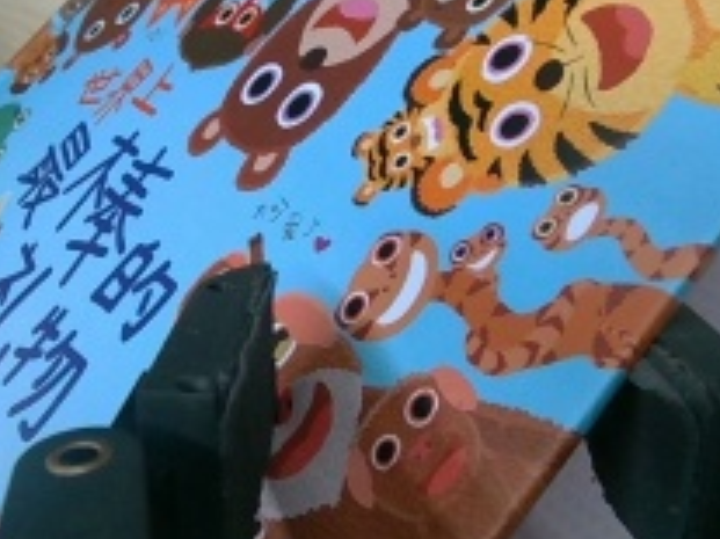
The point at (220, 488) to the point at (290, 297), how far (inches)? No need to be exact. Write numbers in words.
two inches

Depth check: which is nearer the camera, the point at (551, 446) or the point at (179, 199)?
the point at (551, 446)

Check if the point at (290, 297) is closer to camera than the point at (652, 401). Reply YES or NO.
NO

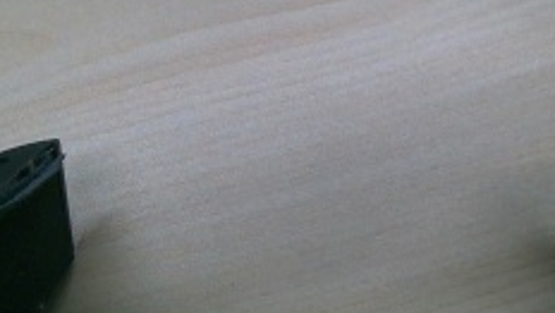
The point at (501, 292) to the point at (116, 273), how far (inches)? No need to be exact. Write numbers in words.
three inches

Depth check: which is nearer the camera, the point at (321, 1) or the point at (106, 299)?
the point at (106, 299)

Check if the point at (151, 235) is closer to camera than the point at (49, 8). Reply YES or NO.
YES

